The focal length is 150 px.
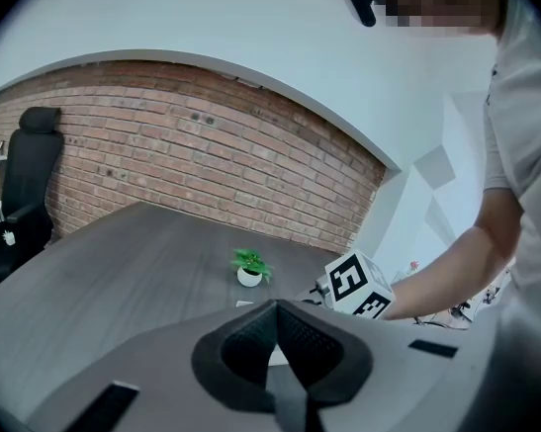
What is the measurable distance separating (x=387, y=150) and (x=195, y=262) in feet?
3.39

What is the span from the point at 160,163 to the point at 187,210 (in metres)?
0.26

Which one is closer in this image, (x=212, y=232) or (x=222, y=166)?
(x=212, y=232)

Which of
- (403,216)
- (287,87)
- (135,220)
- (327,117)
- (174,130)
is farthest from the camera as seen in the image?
(403,216)

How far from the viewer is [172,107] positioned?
54.3cm

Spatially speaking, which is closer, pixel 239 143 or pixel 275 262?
pixel 275 262

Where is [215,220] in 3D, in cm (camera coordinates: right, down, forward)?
(-27.9, 2.3, 72.7)

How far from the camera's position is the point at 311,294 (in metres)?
0.23

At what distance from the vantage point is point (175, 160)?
61.4cm

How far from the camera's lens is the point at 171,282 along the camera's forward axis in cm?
27.2

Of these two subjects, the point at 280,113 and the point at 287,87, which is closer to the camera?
the point at 287,87

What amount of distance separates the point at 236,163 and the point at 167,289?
1.924 feet

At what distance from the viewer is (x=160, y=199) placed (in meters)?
0.64

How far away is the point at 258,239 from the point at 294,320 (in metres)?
0.62

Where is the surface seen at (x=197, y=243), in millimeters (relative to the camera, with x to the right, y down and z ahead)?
(-246, 91, 467)

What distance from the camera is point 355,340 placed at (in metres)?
0.05

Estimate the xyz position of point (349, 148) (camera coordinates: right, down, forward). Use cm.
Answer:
(45.6, -39.7, 77.4)

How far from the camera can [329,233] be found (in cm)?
90.1

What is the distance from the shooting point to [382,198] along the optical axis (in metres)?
0.84

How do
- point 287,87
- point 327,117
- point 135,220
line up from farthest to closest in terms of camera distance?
point 327,117 > point 287,87 > point 135,220

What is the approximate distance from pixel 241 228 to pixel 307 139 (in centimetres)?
57.0

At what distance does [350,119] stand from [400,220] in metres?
0.67

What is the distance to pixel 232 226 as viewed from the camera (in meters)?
0.74
